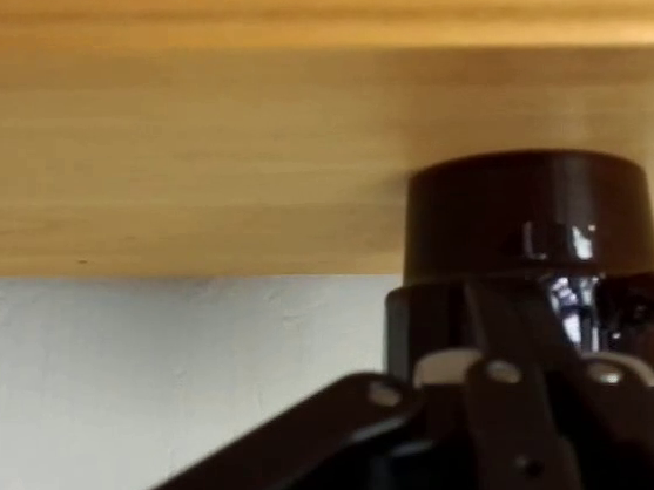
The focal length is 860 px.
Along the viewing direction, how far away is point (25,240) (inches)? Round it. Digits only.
11

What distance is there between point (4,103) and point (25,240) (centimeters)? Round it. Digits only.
13

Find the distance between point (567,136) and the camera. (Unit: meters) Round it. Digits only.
0.18

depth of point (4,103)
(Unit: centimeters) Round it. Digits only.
16

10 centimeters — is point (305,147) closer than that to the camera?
No

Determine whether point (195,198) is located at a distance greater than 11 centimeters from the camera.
Yes

